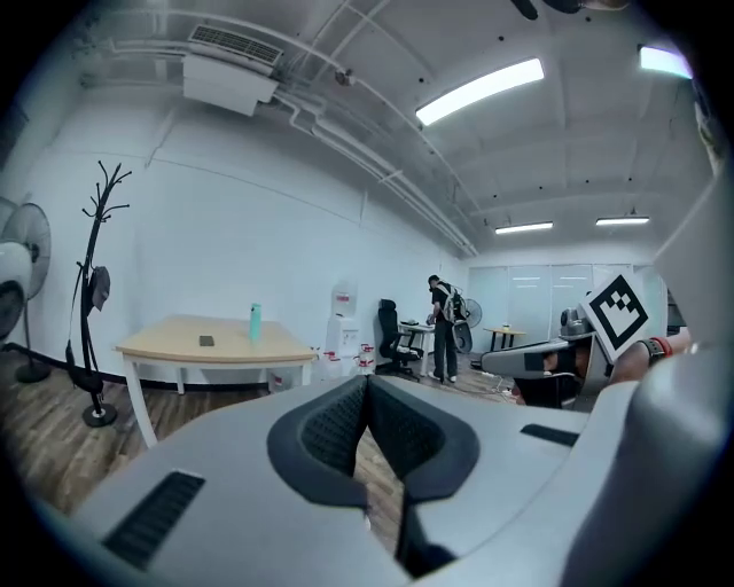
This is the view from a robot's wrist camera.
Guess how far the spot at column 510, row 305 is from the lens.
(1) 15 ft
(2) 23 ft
(1)
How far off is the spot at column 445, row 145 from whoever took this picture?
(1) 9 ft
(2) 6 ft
(1)
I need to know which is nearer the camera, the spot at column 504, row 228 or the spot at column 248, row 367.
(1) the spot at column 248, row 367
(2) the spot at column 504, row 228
(1)
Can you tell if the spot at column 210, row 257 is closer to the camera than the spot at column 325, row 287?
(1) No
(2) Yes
(2)
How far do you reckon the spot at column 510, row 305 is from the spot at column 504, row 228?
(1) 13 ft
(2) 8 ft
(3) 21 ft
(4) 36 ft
(2)
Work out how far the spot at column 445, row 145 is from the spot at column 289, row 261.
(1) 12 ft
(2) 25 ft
(1)
